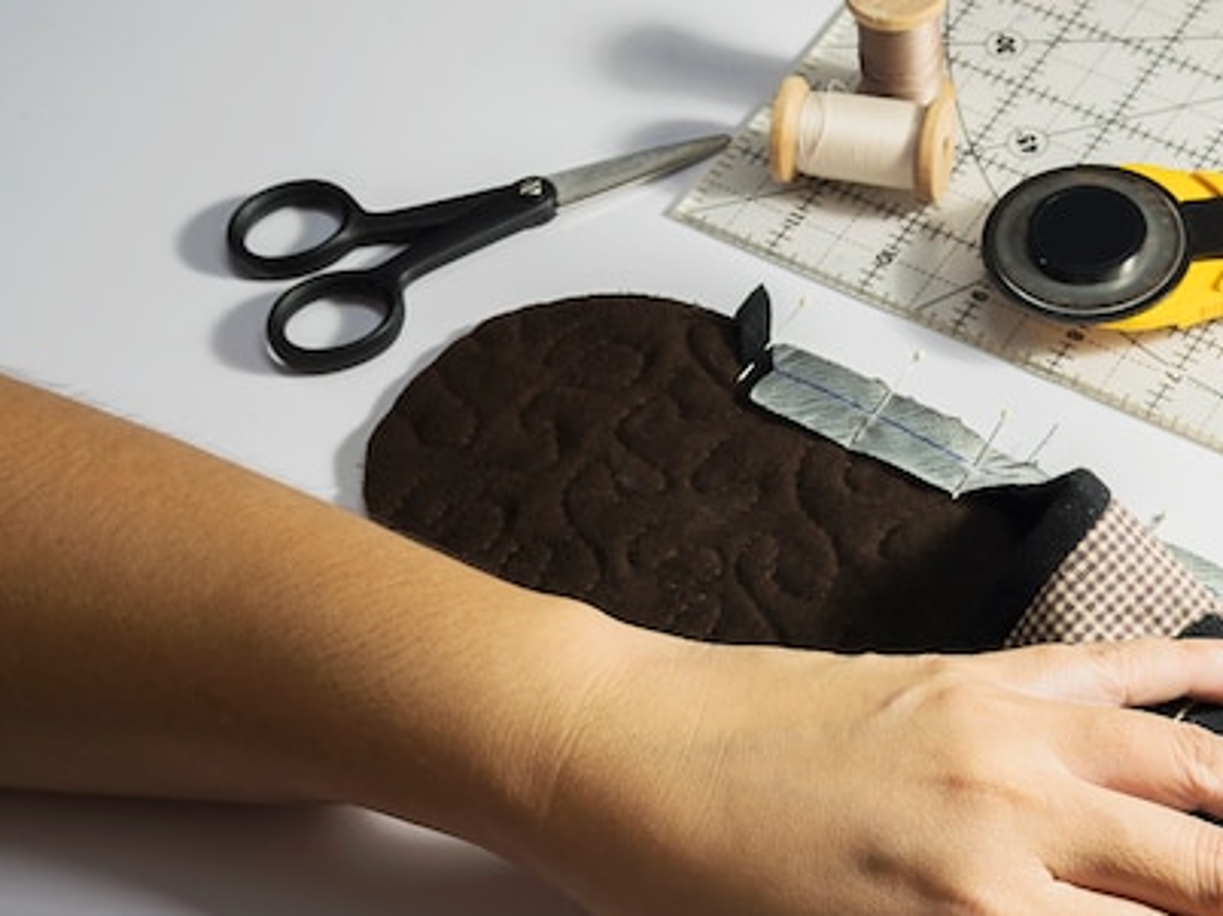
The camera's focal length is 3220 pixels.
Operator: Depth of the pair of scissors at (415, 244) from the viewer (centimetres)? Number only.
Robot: 76.1
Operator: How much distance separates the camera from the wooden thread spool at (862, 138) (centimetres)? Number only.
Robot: 76.4
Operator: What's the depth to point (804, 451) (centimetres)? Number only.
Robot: 72.0
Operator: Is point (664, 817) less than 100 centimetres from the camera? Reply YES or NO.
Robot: YES
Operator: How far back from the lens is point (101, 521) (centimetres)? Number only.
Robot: 65.7
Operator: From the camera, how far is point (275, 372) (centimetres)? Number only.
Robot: 75.0
